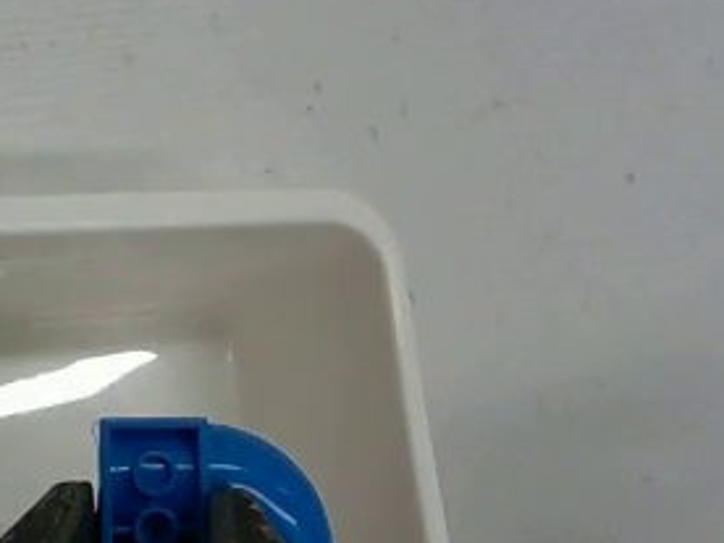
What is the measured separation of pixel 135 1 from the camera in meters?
0.253

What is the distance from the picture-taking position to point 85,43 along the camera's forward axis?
24.4 cm

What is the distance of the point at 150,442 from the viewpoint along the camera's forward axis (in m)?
0.141

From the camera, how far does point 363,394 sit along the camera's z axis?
0.650ft

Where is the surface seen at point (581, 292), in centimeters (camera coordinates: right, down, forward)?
(5.9, 0.7, 29.6)

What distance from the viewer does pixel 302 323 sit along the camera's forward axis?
0.215m

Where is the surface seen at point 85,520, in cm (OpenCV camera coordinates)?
(-3.7, 3.3, 13.2)

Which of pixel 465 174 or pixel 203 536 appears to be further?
pixel 465 174

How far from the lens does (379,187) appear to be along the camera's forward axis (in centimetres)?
27.3

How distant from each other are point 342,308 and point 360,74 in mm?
96

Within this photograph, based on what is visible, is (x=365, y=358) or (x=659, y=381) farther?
(x=659, y=381)

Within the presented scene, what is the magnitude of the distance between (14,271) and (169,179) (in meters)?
0.069

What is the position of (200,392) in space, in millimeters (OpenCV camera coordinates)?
(-37, 28, 231)

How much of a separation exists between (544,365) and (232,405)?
0.304 ft

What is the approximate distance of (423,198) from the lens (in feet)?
0.914

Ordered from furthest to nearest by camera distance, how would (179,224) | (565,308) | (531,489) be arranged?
(565,308), (531,489), (179,224)

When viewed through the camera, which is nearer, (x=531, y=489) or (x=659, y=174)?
(x=531, y=489)

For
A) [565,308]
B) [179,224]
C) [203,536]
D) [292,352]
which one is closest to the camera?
[203,536]

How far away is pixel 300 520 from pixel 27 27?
0.145 meters

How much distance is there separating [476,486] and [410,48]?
11.8 centimetres

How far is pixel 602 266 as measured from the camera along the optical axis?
0.302 m

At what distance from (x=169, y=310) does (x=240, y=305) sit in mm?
16

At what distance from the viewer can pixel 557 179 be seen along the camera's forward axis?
302 mm
